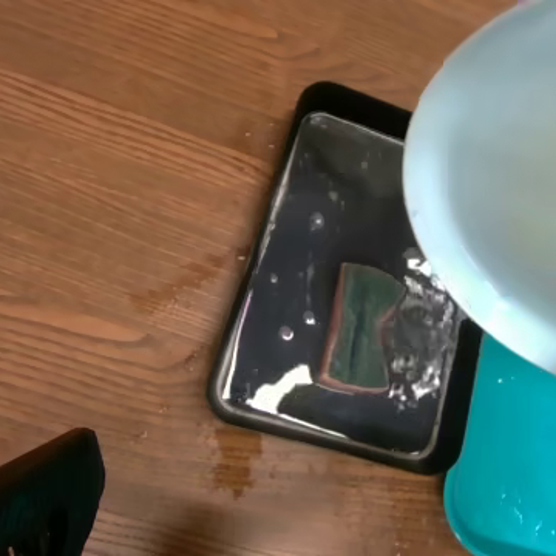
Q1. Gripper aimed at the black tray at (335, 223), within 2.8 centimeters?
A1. No.

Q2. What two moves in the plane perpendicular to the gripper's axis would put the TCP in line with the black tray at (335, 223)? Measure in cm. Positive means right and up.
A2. [-0.9, -6.6]

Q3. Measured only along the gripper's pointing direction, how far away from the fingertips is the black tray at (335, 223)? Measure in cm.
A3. 31.5

